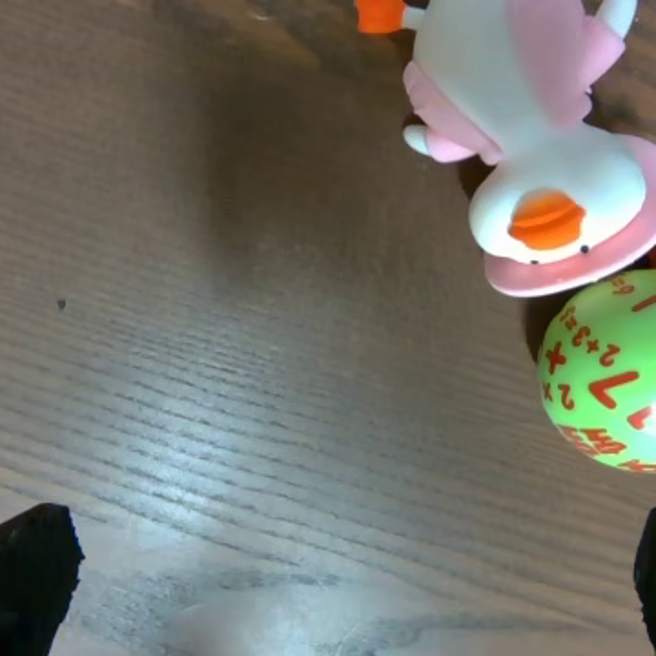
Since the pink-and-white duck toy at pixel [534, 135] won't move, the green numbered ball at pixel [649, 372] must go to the left in the image to meet it.
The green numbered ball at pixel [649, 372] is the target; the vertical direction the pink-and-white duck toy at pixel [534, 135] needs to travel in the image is down.
